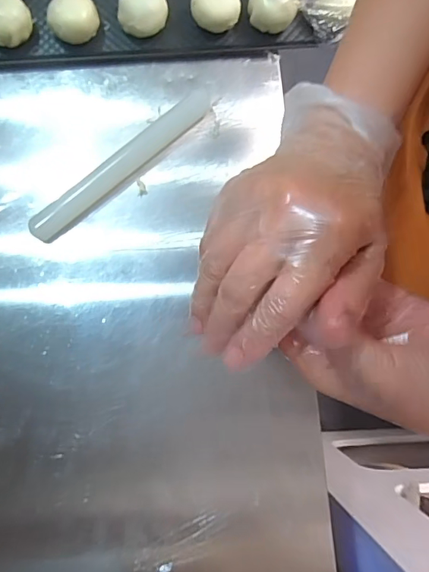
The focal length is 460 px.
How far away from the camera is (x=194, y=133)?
0.465 meters

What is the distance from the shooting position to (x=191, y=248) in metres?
0.454

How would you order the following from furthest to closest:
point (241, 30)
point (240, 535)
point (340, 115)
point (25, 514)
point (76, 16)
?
point (25, 514) > point (240, 535) > point (241, 30) > point (76, 16) > point (340, 115)

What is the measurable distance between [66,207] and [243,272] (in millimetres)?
281

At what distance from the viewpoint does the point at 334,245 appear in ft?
0.640

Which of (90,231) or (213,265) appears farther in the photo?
(90,231)

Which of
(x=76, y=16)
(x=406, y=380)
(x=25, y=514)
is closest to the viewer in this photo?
(x=406, y=380)

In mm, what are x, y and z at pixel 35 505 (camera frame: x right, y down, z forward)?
(-378, 450, 1002)

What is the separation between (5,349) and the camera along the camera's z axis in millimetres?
1236

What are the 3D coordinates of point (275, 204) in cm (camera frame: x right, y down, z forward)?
(2.6, -3.6, 20.1)

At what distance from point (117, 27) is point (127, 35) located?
1.9 cm

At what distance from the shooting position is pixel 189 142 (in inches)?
18.28

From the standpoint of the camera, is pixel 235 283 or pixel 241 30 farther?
pixel 241 30

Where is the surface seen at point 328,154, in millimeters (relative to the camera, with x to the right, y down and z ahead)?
(56, -65, 226)

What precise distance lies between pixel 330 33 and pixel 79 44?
0.268 metres

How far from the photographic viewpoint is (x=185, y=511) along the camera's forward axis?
0.960 metres

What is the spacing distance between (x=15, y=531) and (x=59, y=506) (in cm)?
9.3

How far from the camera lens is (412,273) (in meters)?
0.318

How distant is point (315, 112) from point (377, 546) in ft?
2.063

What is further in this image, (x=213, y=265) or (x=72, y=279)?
(x=72, y=279)

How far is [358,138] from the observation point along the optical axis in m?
0.232

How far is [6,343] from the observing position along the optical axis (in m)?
1.250

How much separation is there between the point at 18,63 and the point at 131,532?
827 millimetres
